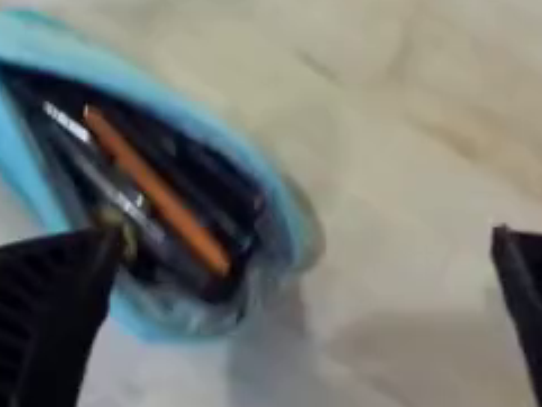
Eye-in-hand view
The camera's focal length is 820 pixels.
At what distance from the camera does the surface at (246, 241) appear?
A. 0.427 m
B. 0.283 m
A
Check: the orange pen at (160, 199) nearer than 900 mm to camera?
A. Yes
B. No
A
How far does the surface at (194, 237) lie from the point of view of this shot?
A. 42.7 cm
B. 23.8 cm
A
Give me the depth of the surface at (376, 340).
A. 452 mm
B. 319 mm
A
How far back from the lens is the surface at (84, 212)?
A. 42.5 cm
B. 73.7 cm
A
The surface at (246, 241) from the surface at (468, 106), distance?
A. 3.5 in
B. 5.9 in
B
